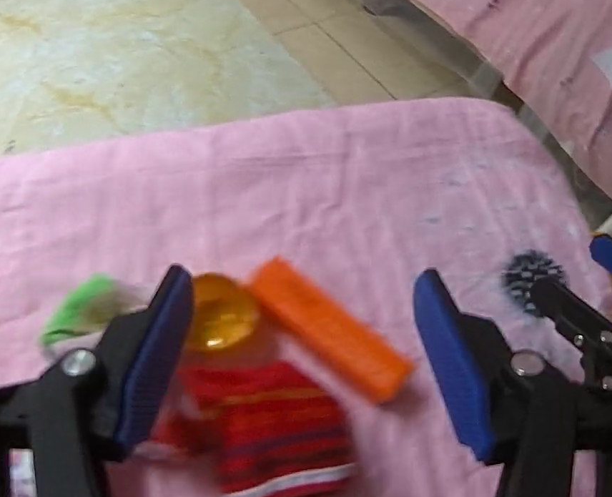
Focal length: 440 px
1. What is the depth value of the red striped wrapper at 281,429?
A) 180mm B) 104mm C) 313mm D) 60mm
A) 180mm
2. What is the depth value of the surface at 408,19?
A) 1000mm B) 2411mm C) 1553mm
C) 1553mm
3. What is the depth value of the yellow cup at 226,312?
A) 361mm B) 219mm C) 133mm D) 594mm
B) 219mm
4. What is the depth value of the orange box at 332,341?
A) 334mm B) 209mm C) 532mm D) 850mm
B) 209mm
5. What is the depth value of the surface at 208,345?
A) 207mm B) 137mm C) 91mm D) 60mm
A) 207mm
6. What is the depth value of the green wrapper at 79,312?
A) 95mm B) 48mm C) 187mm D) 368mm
C) 187mm
